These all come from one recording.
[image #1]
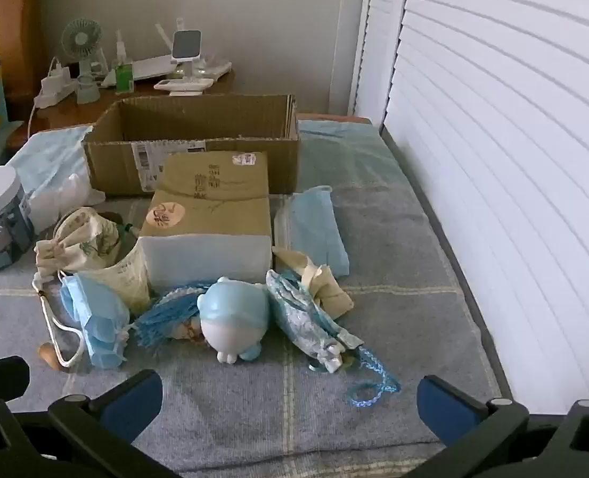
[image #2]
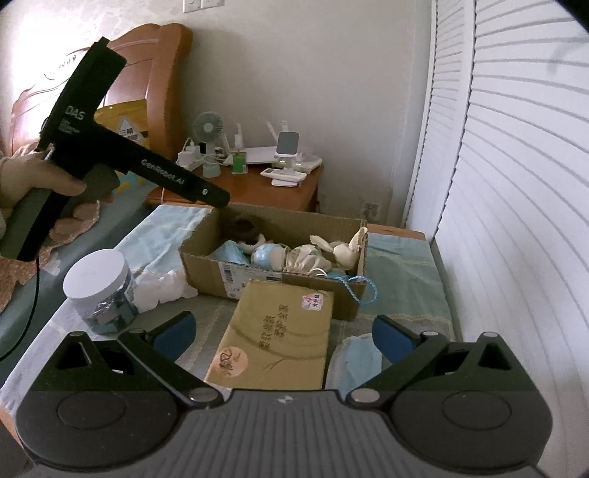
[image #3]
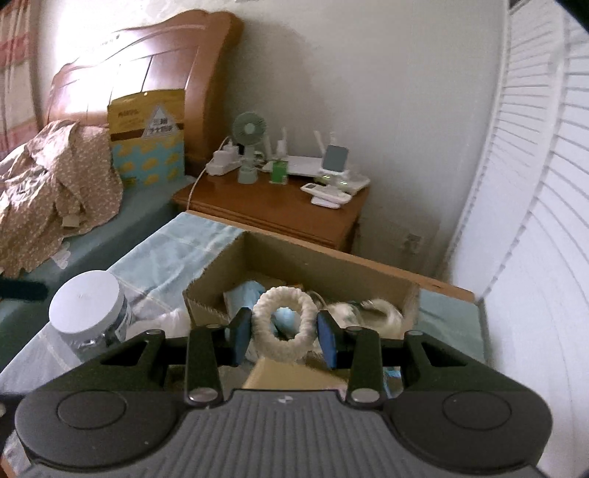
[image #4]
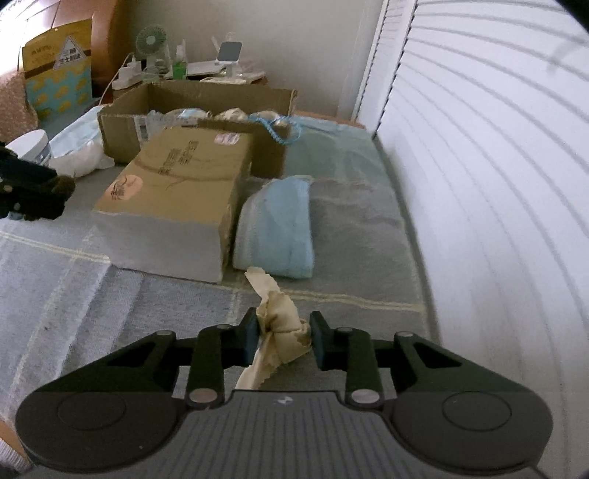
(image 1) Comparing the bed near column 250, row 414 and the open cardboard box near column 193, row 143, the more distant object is the open cardboard box.
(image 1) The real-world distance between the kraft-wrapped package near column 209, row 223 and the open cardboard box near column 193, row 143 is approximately 12.9 cm.
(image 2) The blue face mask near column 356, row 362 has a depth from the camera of 24.0 cm.
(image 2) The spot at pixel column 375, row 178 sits 96.1 cm from the camera.
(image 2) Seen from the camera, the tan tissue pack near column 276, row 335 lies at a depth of 23.7 cm.
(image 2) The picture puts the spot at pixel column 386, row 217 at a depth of 103.4 cm.
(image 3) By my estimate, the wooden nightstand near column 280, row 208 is 67.7 cm from the camera.
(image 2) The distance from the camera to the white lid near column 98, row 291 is 26.3 cm.
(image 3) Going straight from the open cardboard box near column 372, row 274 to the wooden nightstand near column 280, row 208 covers 40.8 cm.
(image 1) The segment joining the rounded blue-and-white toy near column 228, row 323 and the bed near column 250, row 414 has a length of 5.9 cm.
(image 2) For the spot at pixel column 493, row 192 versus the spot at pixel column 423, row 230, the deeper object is the spot at pixel column 423, row 230.
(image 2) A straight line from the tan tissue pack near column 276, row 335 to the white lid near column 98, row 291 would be 21.3 cm long.
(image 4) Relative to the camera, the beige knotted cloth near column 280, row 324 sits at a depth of 13.5 cm.
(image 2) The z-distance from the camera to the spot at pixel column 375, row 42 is 67.3 cm.
